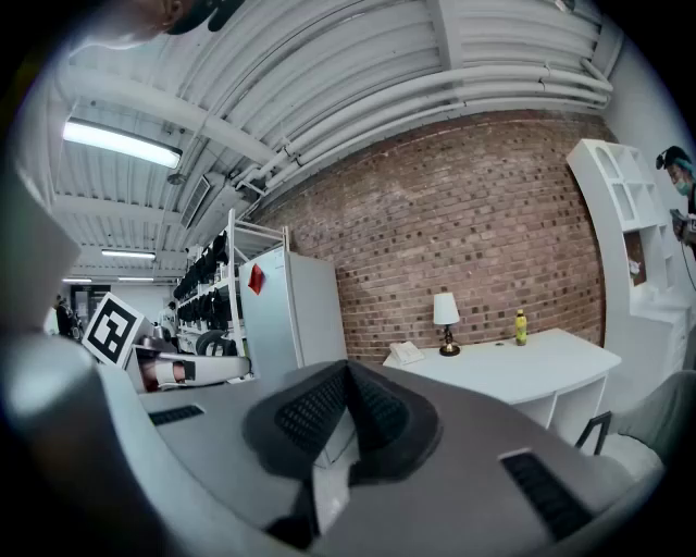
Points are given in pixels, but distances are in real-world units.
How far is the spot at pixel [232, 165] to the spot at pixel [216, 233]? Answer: 1.252 meters
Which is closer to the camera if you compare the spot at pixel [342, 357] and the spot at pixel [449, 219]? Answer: the spot at pixel [449, 219]
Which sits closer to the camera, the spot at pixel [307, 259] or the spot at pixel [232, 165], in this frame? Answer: the spot at pixel [307, 259]
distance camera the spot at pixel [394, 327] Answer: 1.164 meters
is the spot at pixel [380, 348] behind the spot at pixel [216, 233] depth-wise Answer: no
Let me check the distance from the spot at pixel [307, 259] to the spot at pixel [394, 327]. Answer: 0.790 meters
